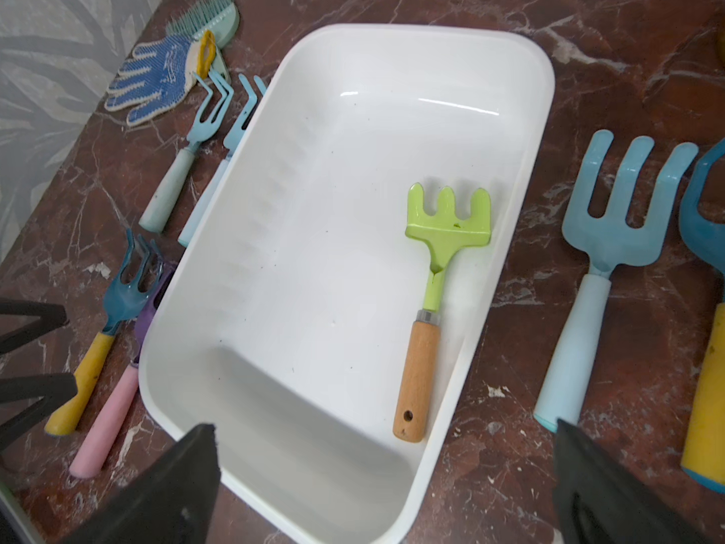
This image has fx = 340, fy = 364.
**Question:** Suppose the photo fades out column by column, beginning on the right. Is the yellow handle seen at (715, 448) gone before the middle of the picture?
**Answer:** yes

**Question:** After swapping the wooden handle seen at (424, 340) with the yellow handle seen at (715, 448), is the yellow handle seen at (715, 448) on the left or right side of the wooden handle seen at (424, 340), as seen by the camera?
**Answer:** left

